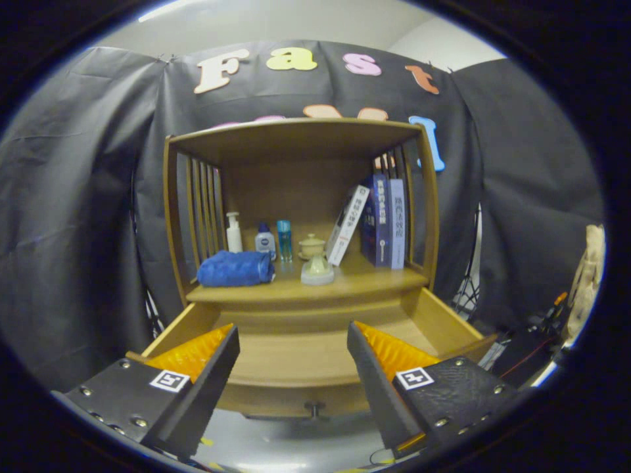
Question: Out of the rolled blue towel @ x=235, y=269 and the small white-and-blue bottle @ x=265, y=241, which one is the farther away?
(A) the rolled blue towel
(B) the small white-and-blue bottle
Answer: (B) the small white-and-blue bottle

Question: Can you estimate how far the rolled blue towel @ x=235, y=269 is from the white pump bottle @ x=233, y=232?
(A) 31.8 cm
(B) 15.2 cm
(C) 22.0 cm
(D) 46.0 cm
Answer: (C) 22.0 cm

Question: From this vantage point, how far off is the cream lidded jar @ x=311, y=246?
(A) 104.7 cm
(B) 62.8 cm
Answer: (B) 62.8 cm

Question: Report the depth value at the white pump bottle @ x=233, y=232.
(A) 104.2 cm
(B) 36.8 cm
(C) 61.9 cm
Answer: (C) 61.9 cm

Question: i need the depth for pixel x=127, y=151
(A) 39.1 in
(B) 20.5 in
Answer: (B) 20.5 in

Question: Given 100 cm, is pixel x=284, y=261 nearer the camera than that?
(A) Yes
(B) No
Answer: (A) Yes

